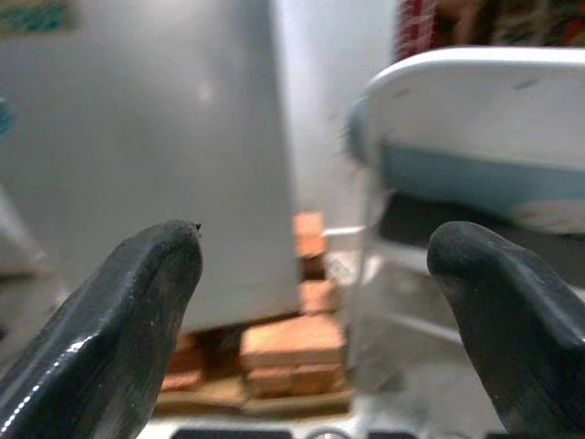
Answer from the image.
What's the depth of pixel column 99, row 286 in this frame? 6.5 centimeters
How much more distant from the viewpoint is pixel column 311, row 260 than pixel column 191, row 235? 90.8 centimeters
If you measured straight from pixel column 311, row 260 to pixel column 340, row 335 with a ruler, what would you get? 23.1 centimeters
Does pixel column 340, row 335 appear closer to the camera than pixel column 454, row 294 in this picture? no
Pixel column 379, row 398 is less than 50 centimeters from camera, true? no
Range to pixel column 192, row 241? 9.2 centimeters
How far would I have to move to get from pixel column 454, row 294 to pixel column 191, row 235 in a straight line? 6.7 centimeters
